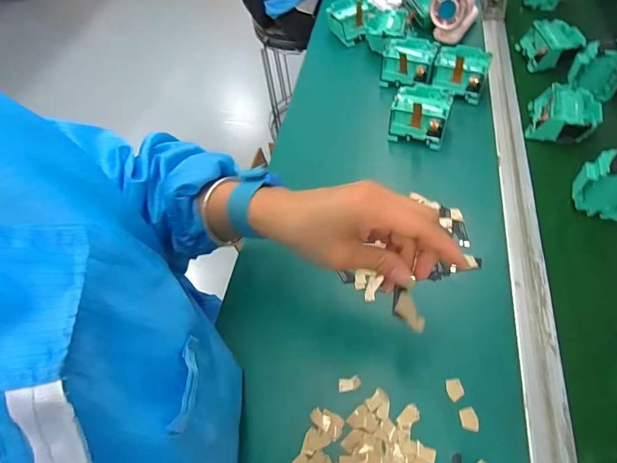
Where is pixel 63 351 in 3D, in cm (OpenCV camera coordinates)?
(-10.0, 5.0, 17.0)

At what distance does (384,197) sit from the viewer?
0.818ft

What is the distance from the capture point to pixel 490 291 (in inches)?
14.93

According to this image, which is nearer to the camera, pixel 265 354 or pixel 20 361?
pixel 20 361

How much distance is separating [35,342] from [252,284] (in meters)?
0.275

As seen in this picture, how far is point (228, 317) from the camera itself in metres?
0.429

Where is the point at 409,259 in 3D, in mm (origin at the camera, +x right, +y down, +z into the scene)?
(76, 21, 277)

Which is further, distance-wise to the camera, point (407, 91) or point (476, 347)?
point (407, 91)

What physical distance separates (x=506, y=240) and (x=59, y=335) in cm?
40.1

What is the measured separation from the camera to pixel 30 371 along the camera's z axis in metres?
0.159

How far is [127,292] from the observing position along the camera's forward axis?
0.223m

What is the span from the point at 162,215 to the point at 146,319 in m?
0.131

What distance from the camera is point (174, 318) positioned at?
0.241 metres

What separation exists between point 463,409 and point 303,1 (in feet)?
3.247

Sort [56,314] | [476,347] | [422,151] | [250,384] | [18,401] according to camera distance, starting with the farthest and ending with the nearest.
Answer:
[422,151] → [250,384] → [476,347] → [56,314] → [18,401]

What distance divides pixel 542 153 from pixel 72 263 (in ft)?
1.874

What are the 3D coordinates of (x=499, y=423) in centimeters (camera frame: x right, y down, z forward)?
(16.5, 16.4, 31.4)

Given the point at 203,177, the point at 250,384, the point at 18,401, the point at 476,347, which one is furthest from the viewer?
the point at 250,384

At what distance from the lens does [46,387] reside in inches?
6.25

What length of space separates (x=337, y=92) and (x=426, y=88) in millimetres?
220

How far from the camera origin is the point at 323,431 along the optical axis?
1.092 feet

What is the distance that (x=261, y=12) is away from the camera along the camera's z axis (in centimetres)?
110.7

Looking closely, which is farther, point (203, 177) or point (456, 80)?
point (456, 80)
